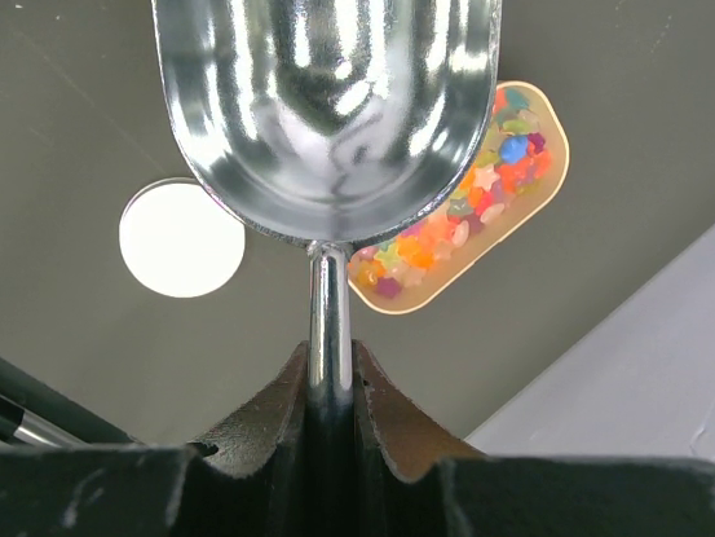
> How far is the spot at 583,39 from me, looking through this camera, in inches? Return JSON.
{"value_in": 15.6}
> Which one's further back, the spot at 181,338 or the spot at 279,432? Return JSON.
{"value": "spot at 181,338"}
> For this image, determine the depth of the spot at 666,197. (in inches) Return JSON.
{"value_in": 19.0}
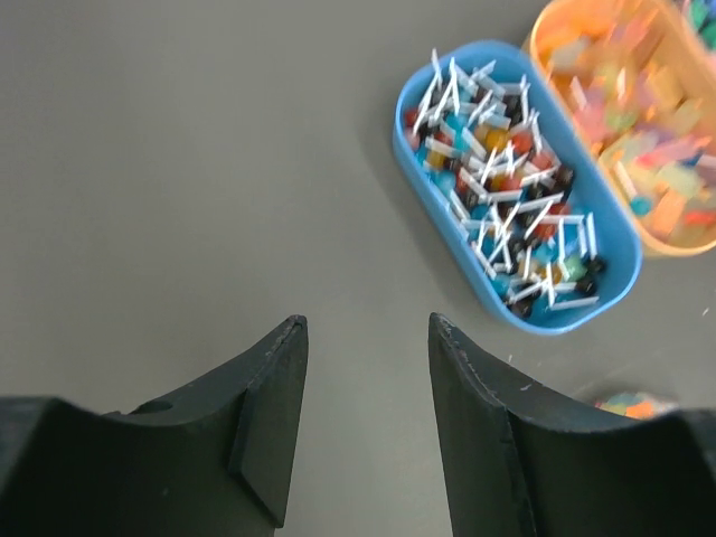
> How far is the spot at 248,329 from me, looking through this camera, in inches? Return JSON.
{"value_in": 12.0}
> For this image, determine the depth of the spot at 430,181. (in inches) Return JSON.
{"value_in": 10.8}
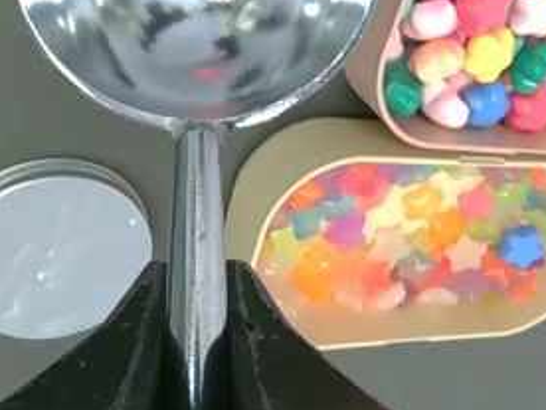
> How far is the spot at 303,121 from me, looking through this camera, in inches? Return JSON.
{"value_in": 13.1}
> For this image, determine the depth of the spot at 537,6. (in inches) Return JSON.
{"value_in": 12.3}
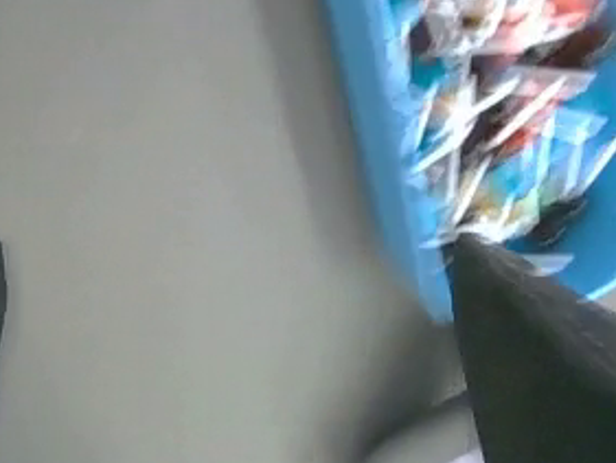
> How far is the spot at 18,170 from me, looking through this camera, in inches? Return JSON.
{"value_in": 10.0}
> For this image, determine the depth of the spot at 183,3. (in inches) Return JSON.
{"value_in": 10.1}
